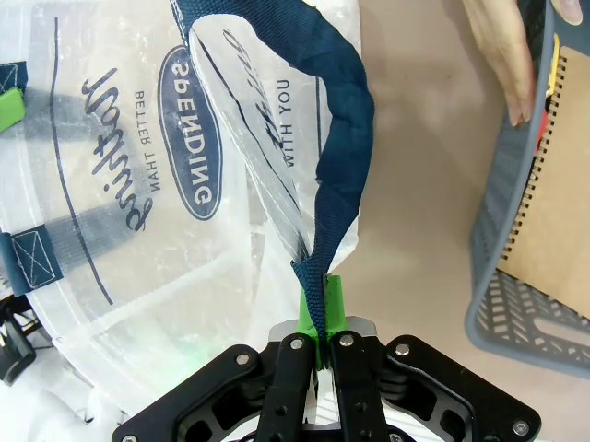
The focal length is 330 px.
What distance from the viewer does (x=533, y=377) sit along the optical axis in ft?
0.958

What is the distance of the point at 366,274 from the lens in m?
0.334

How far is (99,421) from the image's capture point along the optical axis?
503mm

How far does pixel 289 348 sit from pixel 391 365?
0.108 feet

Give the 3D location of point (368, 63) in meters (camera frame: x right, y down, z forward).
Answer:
(0.070, -0.158, 0.286)

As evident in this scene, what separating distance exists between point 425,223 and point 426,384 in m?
0.240

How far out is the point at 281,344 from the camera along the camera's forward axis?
104 mm

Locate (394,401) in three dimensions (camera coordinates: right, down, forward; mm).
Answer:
(33, 59, 98)

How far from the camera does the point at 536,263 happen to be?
0.866 ft

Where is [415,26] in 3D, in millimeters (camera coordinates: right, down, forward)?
(115, -193, 262)

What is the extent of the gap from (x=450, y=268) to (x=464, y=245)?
0.027m

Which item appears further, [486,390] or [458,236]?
[458,236]

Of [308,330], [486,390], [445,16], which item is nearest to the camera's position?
[486,390]

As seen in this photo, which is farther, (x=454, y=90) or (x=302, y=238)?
(x=454, y=90)

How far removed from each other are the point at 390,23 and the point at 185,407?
335mm

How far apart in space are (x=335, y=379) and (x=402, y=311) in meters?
0.265

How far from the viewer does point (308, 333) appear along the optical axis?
0.371 ft

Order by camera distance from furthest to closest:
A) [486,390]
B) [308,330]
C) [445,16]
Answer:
[445,16], [308,330], [486,390]

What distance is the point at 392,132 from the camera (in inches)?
11.62

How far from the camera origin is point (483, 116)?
26.3 centimetres

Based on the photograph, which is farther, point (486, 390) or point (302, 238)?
point (302, 238)

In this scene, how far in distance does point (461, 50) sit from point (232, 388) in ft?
1.058

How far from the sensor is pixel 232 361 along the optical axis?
0.098 metres
